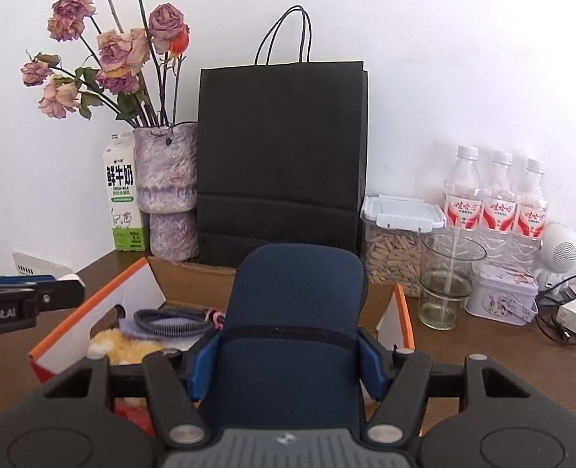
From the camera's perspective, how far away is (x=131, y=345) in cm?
27.3

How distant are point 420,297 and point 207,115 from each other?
1.320 feet

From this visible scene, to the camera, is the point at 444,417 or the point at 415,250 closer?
the point at 444,417

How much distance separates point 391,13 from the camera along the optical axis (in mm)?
437

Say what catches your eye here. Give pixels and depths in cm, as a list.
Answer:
- dark blue soft fabric case (294, 327): 11.8 cm
- box (80, 317): 29.6 cm

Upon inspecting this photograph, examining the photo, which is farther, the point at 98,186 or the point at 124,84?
the point at 98,186

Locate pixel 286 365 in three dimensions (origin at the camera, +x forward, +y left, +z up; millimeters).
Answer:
(107, 1, -44)

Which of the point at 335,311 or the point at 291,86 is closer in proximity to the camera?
the point at 335,311

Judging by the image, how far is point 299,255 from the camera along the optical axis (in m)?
0.14

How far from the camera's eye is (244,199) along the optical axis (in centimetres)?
50.0

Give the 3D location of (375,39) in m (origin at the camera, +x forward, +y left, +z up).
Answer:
(0.461, -0.138, 0.313)

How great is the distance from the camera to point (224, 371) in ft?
0.36

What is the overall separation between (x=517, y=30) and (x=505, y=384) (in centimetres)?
57.8

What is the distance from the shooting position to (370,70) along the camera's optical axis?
0.48m

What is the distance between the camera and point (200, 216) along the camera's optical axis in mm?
530

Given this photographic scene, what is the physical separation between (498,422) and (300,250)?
4.13 inches

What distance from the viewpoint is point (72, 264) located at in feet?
2.83

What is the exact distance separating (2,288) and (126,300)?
0.28 metres
